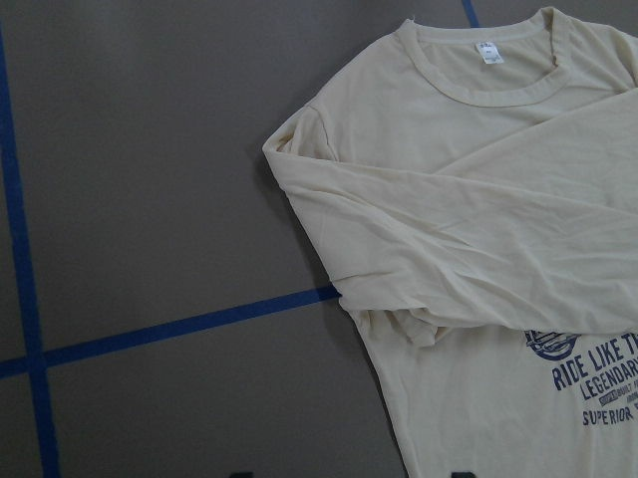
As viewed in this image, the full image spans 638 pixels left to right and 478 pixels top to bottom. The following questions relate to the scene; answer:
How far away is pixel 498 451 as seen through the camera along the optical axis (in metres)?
0.333

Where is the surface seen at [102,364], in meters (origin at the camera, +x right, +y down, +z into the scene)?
(-0.136, 0.077, 0.289)

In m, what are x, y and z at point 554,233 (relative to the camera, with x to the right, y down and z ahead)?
(0.199, -0.007, 0.393)

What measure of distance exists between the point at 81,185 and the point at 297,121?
0.161 metres

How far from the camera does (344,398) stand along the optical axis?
1.047 feet

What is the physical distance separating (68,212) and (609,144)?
1.521ft

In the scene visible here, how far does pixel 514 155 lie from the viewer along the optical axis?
405 millimetres

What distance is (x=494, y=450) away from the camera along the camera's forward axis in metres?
0.332

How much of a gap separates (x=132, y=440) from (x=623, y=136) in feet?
1.603

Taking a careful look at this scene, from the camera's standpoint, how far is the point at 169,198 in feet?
1.071

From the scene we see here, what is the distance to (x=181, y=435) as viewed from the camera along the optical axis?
0.290 meters

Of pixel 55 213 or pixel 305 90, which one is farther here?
pixel 305 90

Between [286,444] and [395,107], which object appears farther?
[395,107]

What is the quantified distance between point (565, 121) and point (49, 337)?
453 mm

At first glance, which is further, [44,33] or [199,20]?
[199,20]

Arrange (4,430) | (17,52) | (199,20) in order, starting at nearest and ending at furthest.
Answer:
(4,430), (17,52), (199,20)

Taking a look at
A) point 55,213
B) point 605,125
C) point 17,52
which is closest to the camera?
point 55,213

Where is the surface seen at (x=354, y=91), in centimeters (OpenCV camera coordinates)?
(2.9, -12.5, 38.4)

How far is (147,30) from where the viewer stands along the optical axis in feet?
1.164

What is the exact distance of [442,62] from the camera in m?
0.414

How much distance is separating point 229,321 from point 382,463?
0.464ft

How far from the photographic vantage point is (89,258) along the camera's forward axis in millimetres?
304

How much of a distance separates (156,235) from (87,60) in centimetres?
14.2
